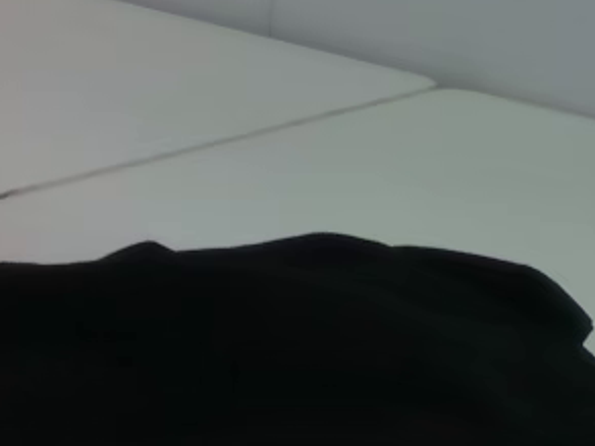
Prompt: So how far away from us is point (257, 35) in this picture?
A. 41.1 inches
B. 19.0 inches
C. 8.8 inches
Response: A.

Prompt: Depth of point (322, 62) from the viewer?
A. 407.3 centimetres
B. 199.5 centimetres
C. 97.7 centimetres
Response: C.

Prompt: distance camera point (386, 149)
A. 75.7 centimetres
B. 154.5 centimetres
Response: A.

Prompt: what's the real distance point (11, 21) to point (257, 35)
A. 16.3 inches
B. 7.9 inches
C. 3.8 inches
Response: B.

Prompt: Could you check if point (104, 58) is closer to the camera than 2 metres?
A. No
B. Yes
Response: B.

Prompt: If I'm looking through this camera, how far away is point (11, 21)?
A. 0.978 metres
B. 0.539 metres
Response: A.

